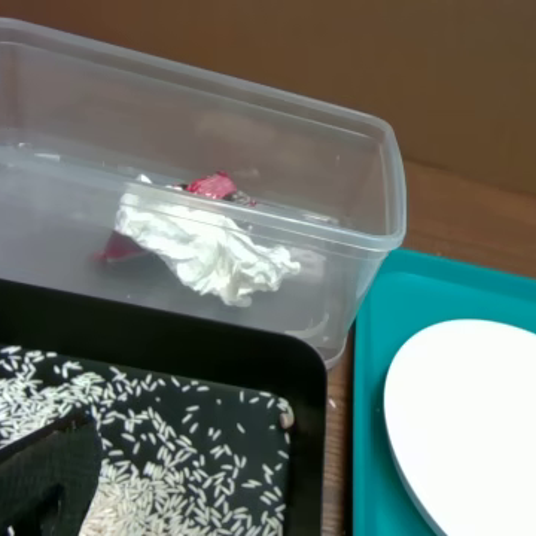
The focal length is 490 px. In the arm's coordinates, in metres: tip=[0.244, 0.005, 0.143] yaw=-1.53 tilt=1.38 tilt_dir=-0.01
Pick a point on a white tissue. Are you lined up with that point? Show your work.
White tissue: at (228, 267)
Where the gripper would land if lowered vertically: below the picture
Error right in the picture ≈ -0.034 m
Error up in the picture ≈ 0.162 m
Picture right, in the arm's axes = (cos(yaw), sin(yaw)) = (cos(-1.53), sin(-1.53)) = (0.041, -0.999)
Picture up, in the arm's axes = (-sin(yaw), cos(yaw)) = (0.999, 0.041)
Move = error right × picture right + error up × picture up = -0.034 × (0.041, -0.999) + 0.162 × (0.999, 0.041) = (0.160, 0.041) m
New position = tip + move = (0.244, 0.005) + (0.160, 0.041) = (0.404, 0.046) m
Length of the move = √(0.160² + 0.041²) = 0.165 m
Lined up (within 0.02 m)? 0.165 ≥ 0.02, so no
